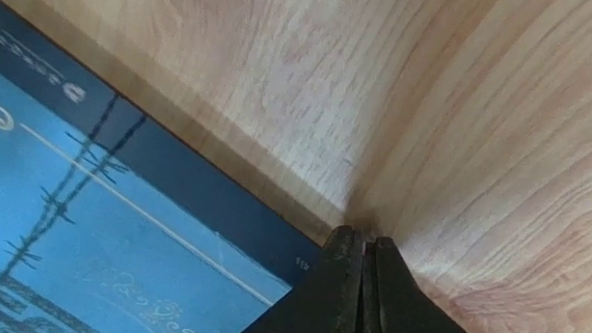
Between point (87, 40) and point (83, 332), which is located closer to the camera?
point (87, 40)

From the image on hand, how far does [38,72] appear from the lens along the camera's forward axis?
0.134 metres

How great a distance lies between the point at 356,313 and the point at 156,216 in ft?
0.187

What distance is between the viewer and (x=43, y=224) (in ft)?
0.490

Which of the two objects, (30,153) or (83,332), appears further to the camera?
(83,332)

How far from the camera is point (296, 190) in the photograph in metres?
0.149

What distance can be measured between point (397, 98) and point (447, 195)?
25mm

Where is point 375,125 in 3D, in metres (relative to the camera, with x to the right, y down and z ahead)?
(0.016, -0.008, 0.133)

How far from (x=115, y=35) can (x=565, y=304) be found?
11.4 cm

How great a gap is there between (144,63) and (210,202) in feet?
0.102

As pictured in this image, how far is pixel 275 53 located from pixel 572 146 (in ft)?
0.196

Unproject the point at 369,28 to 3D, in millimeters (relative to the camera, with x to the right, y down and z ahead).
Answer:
(14, -25, 121)

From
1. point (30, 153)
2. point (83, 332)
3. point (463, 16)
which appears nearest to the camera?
point (463, 16)

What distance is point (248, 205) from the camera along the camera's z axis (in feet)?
0.487

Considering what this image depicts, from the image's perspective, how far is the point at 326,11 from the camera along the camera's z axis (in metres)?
0.121

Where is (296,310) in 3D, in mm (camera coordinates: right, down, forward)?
(0, 21, 99)

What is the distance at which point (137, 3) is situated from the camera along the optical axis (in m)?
0.131

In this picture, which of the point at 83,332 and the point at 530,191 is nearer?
the point at 530,191

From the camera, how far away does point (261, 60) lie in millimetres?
131

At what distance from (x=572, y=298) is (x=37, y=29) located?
0.421ft

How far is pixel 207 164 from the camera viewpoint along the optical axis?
147 millimetres

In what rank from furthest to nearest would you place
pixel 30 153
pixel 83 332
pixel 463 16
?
pixel 83 332 > pixel 30 153 > pixel 463 16

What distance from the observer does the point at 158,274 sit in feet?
0.494
